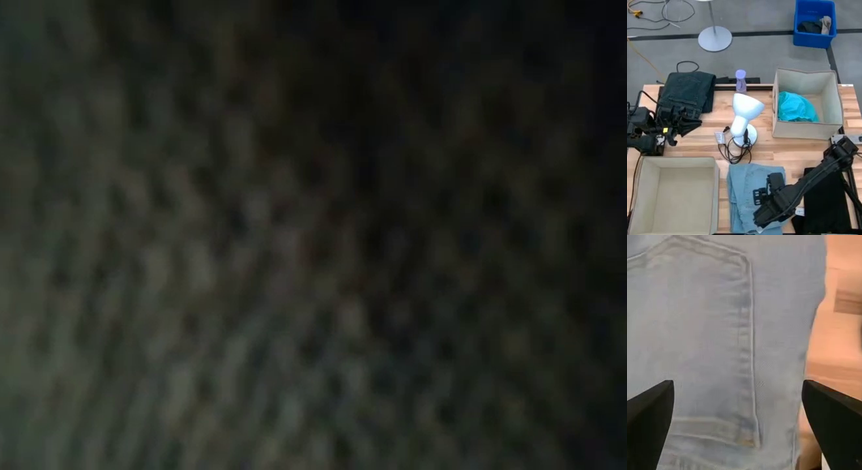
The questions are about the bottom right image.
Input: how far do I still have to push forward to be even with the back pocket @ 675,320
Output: 11.0 centimeters from the fingertips.
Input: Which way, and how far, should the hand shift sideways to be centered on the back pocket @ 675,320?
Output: 5.2 centimeters left to line up with the back pocket @ 675,320.
